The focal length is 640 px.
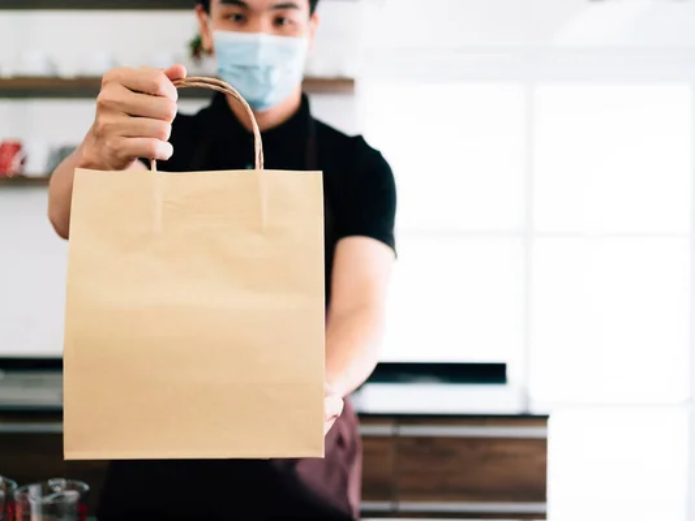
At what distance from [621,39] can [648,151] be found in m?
0.53

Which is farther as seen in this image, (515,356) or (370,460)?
(515,356)

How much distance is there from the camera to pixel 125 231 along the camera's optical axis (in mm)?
600

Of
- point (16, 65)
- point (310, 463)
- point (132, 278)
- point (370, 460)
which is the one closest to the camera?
point (132, 278)

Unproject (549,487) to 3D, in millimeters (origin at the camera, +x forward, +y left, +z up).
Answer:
(3130, -982, -1106)

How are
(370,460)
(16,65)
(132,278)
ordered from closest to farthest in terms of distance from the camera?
(132,278)
(370,460)
(16,65)

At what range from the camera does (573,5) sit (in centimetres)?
282

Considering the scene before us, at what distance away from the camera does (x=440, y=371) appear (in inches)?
107

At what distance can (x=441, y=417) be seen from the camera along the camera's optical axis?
2009 millimetres

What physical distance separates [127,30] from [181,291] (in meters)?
2.42

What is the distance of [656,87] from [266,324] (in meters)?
2.96

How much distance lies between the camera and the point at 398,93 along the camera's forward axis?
9.65ft

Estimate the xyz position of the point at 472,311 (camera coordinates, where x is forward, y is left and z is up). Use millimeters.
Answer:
(2982, -580, -239)

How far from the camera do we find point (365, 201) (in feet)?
4.38

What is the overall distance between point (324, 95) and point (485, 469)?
5.22 ft

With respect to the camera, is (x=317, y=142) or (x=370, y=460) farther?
(x=370, y=460)

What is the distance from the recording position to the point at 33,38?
268 centimetres

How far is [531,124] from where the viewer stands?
9.69 feet

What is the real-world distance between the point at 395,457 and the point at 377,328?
3.26ft

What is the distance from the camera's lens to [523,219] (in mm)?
3003

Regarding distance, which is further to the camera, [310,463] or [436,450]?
[436,450]

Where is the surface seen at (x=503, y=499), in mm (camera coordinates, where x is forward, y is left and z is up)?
(2009, -488, -747)

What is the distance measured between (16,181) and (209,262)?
2248mm
